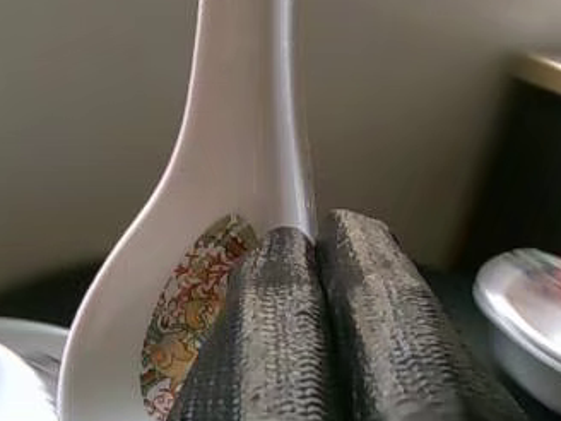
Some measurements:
Q: Using depth, how far is the point at 312,319 from the spoon at pixel 218,209 in mm? Reply in plain English.
A: About 57mm apart.
Q: How do the point at 233,295 and the spoon at pixel 218,209 compare, which is closer to the camera? Reply in plain English.
A: The point at 233,295 is in front.
Q: In terms of depth, which comes first from the camera: the point at 262,136 or the point at 296,375? Reply in plain English.
A: The point at 296,375, by the look of it.
Q: Estimate how far from the lens the point at 170,348 is. (in mm) Reply in plain English.
A: 123mm from the camera.
Q: Which of the point at 373,271 and the point at 537,391 is the camera farther from? Reply in plain English.
A: I'd go with the point at 537,391.
